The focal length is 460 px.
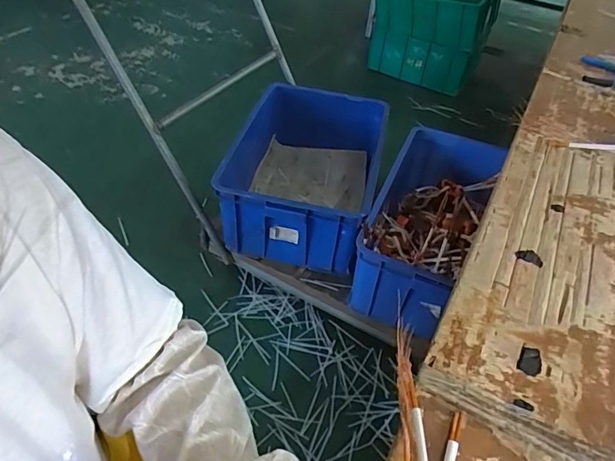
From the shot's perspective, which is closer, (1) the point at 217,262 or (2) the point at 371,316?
(2) the point at 371,316

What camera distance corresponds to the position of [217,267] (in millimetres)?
1482

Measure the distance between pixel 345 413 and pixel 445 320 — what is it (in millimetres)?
766

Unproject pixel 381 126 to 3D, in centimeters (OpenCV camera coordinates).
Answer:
(25.8, -36.3, 160.6)

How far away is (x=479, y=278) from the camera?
0.553m

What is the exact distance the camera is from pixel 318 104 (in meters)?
1.633

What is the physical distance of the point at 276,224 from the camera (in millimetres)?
1230

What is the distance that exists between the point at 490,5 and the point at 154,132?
2026 mm

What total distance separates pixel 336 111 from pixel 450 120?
0.927m

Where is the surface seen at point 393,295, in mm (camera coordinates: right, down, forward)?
(204, 155, 1098)

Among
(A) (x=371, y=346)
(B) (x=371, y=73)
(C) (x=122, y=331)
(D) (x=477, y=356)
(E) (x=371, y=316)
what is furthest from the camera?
(B) (x=371, y=73)

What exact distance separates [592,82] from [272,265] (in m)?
0.892

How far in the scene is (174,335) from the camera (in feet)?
1.290

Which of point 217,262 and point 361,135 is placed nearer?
point 217,262

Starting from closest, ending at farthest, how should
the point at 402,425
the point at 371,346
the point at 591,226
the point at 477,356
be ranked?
the point at 402,425 < the point at 477,356 < the point at 591,226 < the point at 371,346

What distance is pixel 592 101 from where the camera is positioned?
924 mm

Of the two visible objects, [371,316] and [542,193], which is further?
[371,316]

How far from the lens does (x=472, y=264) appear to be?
22.53 inches

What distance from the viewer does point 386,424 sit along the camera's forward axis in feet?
3.814

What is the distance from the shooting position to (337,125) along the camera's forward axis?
65.03 inches

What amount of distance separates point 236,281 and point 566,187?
996 mm

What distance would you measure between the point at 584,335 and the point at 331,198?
1100 mm

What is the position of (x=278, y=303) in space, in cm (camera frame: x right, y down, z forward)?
(-8.8, 22.3, 140.8)
